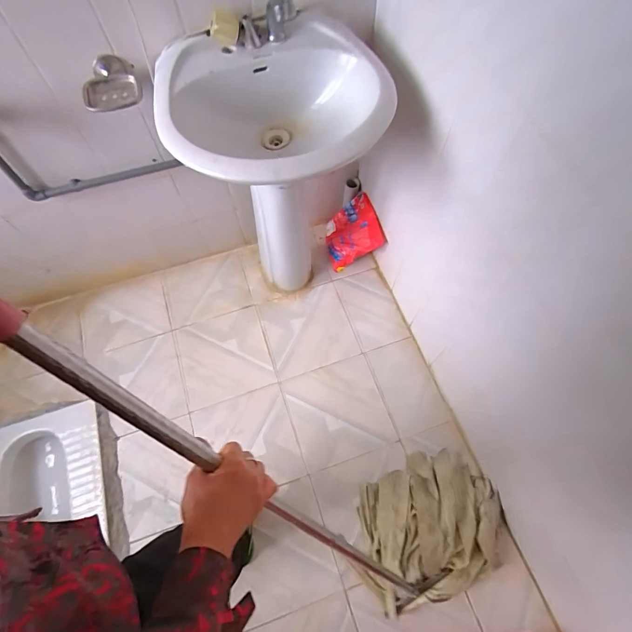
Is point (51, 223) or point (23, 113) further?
point (51, 223)

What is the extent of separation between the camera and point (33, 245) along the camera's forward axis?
117.0cm

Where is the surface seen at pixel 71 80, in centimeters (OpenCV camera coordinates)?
(-53.3, -51.4, 80.8)

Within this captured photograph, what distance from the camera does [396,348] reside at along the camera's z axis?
4.206 feet

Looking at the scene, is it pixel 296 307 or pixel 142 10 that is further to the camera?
pixel 296 307

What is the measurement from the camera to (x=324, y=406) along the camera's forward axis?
1.200m

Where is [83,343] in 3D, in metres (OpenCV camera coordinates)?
(-0.832, 0.099, 1.322)

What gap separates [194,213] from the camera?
4.001 feet

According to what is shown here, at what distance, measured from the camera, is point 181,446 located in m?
0.376

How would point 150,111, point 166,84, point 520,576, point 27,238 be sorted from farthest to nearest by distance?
point 27,238 → point 520,576 → point 150,111 → point 166,84

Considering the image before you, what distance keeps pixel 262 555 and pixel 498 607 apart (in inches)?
25.64

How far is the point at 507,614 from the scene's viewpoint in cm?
98.3

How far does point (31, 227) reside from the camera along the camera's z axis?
1.096 metres

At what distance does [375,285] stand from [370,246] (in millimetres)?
161

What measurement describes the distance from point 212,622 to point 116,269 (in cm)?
131.7

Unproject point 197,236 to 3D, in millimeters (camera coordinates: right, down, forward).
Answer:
(-422, -282, 1314)

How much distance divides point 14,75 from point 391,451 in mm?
1309

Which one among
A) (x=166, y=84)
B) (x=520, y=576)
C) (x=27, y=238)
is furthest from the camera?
(x=27, y=238)

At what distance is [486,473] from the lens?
107.7cm

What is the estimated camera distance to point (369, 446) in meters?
1.140

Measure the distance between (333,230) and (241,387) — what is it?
0.664 meters

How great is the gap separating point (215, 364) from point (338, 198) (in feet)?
2.446

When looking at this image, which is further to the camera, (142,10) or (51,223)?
(51,223)
